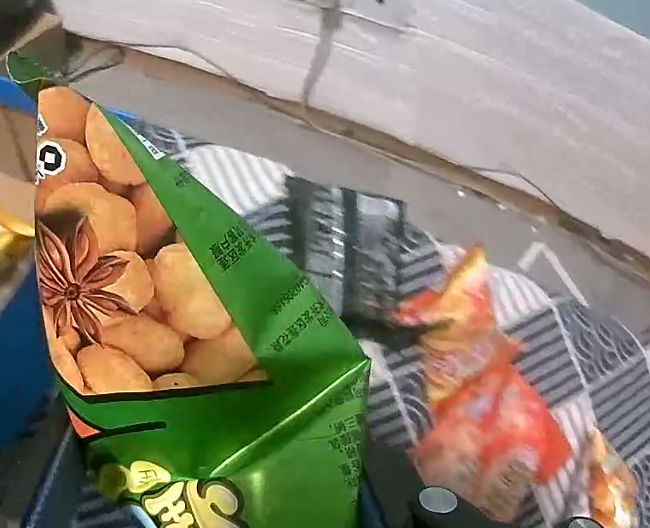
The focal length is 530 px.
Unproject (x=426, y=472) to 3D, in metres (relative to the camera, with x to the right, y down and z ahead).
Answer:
(0.067, 0.125, 0.301)

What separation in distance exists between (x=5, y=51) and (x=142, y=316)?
101.0cm

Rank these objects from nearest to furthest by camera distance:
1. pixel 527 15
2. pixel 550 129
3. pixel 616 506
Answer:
pixel 616 506
pixel 527 15
pixel 550 129

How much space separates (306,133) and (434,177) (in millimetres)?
249

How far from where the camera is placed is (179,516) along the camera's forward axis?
0.09 m

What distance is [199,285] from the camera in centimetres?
8.9

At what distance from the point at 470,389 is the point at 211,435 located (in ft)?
0.89

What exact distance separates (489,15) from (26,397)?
2.435ft

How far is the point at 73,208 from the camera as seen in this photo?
8.5 centimetres

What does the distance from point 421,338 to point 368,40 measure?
24.10 inches

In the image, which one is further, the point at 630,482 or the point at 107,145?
the point at 630,482

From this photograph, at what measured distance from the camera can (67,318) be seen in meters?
0.09

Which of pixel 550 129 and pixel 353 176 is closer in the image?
pixel 550 129

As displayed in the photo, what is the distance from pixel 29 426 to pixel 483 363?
0.29 metres

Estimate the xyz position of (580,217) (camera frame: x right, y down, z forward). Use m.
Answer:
(0.487, -0.084, 0.907)

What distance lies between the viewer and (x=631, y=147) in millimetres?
751

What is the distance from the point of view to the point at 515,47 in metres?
0.71

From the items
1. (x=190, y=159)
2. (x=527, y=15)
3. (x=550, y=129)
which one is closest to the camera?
(x=190, y=159)

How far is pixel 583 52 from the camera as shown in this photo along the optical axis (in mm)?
669

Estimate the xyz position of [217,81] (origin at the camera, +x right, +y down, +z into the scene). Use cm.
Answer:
(-19.6, -35.4, 96.1)

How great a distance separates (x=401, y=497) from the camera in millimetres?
84

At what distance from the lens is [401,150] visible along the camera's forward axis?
945mm

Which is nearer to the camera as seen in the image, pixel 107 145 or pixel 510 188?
pixel 107 145
